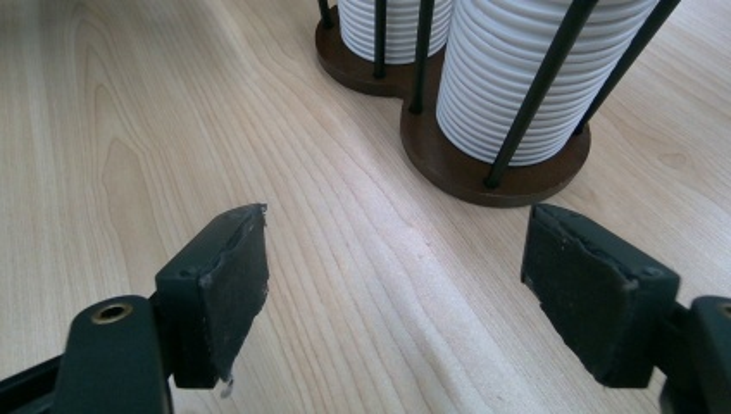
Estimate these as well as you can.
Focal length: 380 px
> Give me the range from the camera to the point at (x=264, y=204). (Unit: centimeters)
20.3
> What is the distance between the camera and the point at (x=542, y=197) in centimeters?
19.8
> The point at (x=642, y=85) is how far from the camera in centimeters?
24.4
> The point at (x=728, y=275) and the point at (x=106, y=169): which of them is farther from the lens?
point at (x=106, y=169)
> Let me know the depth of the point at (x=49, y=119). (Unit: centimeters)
24.7
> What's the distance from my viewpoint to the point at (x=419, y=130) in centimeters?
21.6
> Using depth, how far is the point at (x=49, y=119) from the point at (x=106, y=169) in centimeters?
6.9
